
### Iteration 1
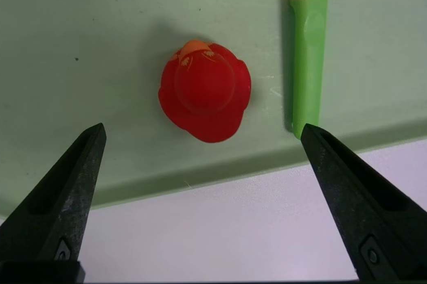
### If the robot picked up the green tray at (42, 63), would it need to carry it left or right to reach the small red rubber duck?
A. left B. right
B


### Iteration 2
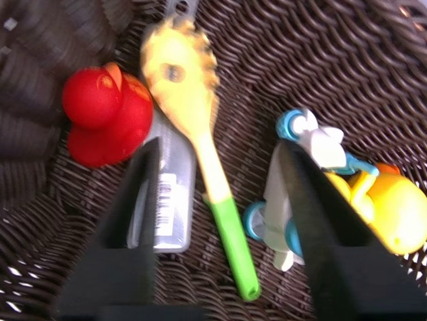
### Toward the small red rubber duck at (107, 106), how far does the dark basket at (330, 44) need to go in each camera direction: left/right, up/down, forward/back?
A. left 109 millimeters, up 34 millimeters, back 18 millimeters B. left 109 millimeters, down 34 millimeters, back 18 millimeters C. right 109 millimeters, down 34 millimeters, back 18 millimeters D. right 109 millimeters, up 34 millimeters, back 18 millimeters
B

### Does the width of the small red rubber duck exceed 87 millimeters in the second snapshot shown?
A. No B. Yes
A

